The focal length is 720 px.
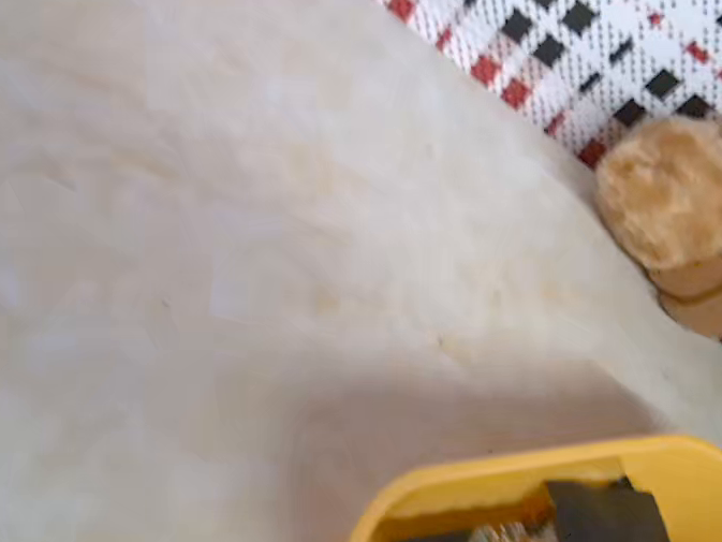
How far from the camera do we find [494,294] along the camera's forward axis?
1.405 feet

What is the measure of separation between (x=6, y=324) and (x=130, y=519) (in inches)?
3.43

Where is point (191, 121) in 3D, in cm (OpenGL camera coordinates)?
(-8.9, 7.5, -38.4)

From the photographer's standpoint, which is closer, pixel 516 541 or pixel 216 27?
pixel 516 541

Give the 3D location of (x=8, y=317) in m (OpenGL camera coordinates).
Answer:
(-0.140, -0.016, -0.295)

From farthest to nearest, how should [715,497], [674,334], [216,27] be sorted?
[674,334], [216,27], [715,497]

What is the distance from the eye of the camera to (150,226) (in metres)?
0.343

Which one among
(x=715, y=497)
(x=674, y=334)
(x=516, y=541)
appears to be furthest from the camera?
(x=674, y=334)

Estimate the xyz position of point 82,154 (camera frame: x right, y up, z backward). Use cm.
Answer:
(-13.0, 5.2, -34.4)

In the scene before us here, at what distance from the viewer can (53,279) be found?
311 millimetres

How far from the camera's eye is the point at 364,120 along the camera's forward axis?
1.467 feet

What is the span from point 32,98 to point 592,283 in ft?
1.138

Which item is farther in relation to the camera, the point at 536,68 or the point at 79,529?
the point at 536,68

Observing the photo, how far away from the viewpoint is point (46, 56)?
14.20 inches

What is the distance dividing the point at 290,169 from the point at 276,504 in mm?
170

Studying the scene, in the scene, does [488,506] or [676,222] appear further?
[676,222]

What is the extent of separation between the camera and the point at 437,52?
51.8 cm

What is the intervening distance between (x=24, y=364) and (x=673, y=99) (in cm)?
45.7

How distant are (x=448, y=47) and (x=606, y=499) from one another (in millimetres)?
340

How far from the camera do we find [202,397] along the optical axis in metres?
0.317

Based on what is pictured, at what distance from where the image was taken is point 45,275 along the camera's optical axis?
310 millimetres

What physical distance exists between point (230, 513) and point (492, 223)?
0.243m

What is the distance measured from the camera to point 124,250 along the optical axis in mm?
331
